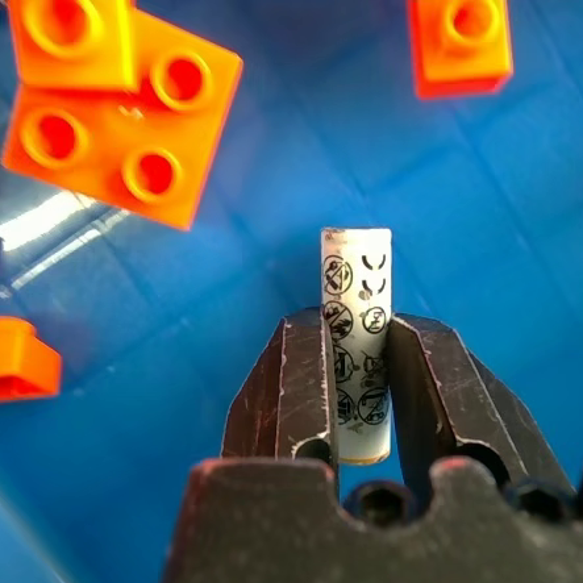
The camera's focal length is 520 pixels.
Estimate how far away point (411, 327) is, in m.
0.096
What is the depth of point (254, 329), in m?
0.117
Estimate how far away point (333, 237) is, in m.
0.098
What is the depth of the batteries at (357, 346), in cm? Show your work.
Actual size ≈ 4.9 cm
Edge pixels: (357, 229), (357, 465)
Apparent size = 465 - 229 = 236 px
Distance from the camera = focal length × actual size / apparent size = 520 × 4.9 / 236 = 10.8 cm
